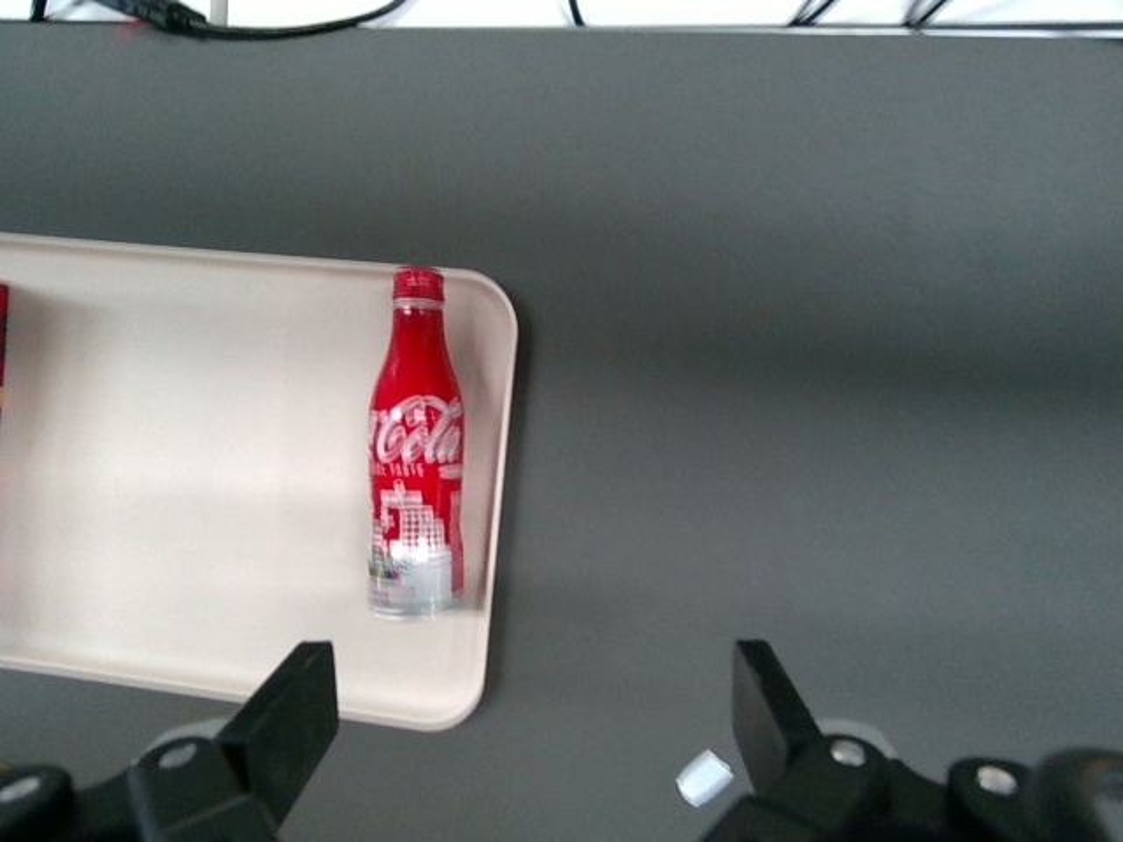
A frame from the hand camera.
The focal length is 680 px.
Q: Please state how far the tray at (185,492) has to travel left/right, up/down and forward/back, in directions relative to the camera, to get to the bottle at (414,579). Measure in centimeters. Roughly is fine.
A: 15cm to the right, then 4cm down, then 5cm back
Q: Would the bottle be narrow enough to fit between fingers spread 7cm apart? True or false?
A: true
